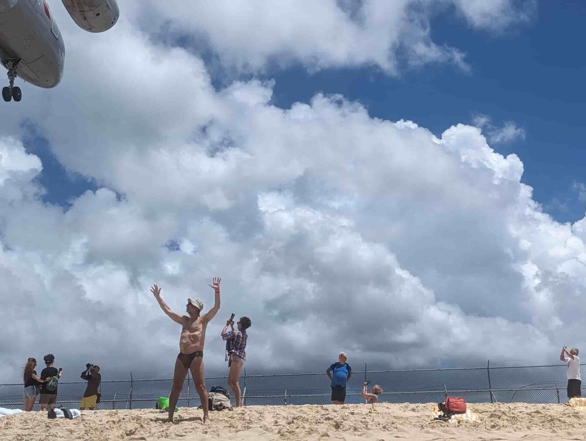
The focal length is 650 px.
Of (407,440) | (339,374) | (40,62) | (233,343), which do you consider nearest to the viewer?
(407,440)

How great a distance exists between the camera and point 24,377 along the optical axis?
1485 centimetres

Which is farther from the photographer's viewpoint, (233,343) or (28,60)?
(28,60)

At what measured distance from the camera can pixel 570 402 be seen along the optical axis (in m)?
11.3

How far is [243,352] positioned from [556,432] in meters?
5.54

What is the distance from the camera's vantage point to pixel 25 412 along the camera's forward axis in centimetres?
1232

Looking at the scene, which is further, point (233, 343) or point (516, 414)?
point (233, 343)

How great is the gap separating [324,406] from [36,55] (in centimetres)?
1100

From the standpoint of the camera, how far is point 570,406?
10.8 meters

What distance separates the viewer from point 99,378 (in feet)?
50.4

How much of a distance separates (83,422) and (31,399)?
19.7 ft

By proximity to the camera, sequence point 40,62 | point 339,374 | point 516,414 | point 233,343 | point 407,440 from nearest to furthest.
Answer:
point 407,440 < point 516,414 < point 233,343 < point 339,374 < point 40,62

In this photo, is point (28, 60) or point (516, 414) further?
point (28, 60)

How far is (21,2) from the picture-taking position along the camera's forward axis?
1439cm

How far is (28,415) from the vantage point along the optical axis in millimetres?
11030

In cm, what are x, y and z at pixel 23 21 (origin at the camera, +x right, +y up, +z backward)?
(-590, 437, -1484)

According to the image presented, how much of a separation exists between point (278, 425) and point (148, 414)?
8.68 feet

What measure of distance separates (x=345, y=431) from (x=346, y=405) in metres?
3.20

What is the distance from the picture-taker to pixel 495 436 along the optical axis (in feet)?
25.7

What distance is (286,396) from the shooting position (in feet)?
67.0

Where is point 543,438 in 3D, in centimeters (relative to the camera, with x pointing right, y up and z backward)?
(305, -265, -762)

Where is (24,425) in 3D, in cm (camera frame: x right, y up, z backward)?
(-376, -290, -941)

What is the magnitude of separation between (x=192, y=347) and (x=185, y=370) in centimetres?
34
